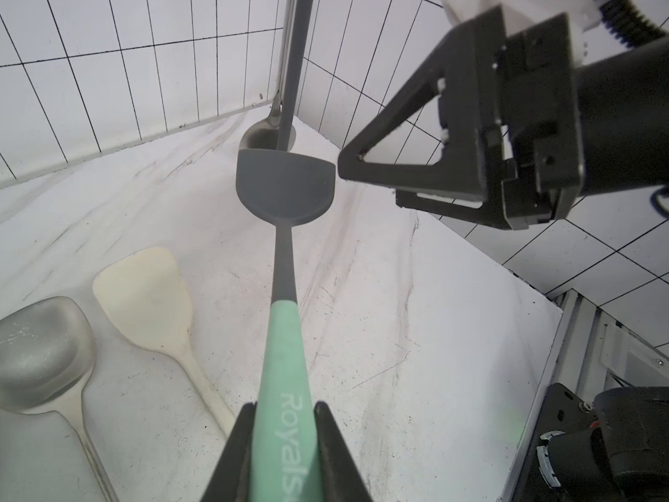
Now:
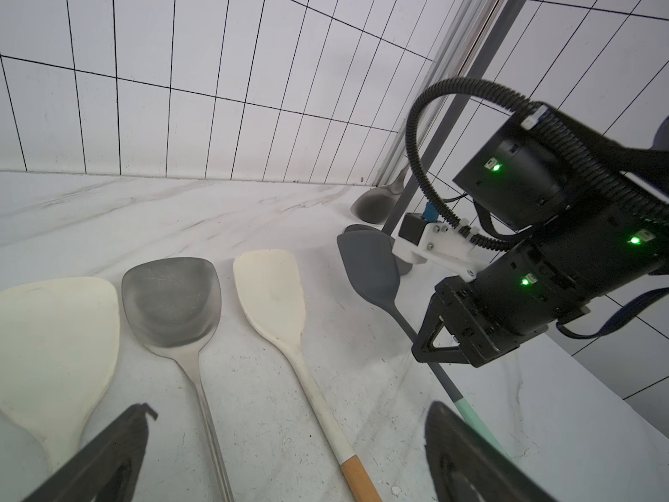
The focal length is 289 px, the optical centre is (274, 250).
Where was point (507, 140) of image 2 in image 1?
moved
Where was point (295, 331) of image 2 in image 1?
[183, 327]
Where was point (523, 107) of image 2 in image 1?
moved
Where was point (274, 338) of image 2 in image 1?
[161, 345]
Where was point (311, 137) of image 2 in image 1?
[178, 69]
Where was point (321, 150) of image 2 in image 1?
[199, 80]
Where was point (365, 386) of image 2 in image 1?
[258, 353]
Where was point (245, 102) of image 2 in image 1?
[67, 56]
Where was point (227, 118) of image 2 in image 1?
[53, 83]
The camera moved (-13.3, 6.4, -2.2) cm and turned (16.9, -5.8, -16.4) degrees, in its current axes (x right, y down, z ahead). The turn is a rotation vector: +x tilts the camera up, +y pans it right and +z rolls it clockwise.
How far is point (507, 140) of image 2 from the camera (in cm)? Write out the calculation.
Match in image 1: it moved, so can't triangulate
Estimated depth ≈ 18.6 cm
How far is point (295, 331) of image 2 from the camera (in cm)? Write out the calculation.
Match in image 1: (183, 327)
Lens distortion: small
Corrected for the turn = (183, 327) rotated by (-16.9, 5.8, 16.4) degrees = (173, 395)
Shift in x = 173 - 295 = -122 px
Pixels from centre = 173 - 274 = -101 px
Depth = (focal length × move right - pixels from centre × move ahead) / shift = (289 × (-13.3) - (-101) × (-2.2)) / (-122) = (-3843.7 - 222.2) / (-122) = -4065.9 / (-122) = 33.3 cm
